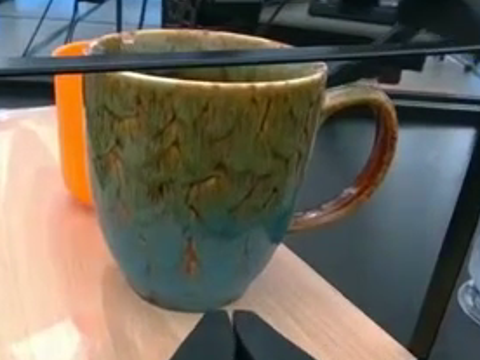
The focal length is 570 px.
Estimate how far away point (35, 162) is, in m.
0.427
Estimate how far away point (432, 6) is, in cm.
32.4
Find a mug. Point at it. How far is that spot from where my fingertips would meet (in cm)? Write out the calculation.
Where the fingertips would meet: pixel (232, 341), depth ≈ 11.0 cm
Mug: pixel (202, 167), depth ≈ 21.5 cm
Ahead = object depth - fingertip depth = 21.5 - 11.0 = 10.5 cm
Right of the fingertips ≈ -0.2 cm
Down from the fingertips ≈ -4.7 cm
Distance = √(ahead² + right² + down²) = √(10.5² + (-0.2)² + (-4.7)²) = 11.5 cm
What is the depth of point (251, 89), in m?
0.202
